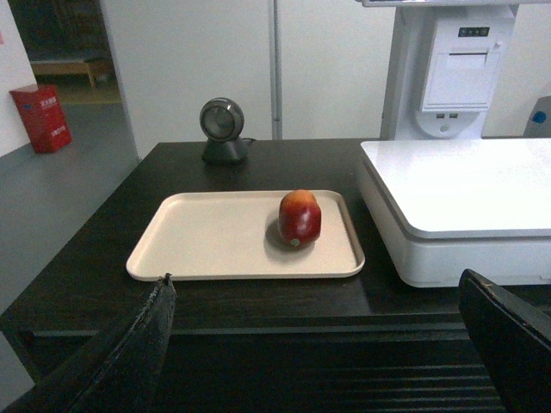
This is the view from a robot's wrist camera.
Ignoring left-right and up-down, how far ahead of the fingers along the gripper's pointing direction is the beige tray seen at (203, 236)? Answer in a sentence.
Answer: The forward distance from the fingertips along the approach axis to the beige tray seen at (203, 236) is 34.7 centimeters.
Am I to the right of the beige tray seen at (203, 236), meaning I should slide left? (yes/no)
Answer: Yes.
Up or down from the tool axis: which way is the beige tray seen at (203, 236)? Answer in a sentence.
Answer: In the gripper's frame, the vertical direction toward the beige tray seen at (203, 236) is down.
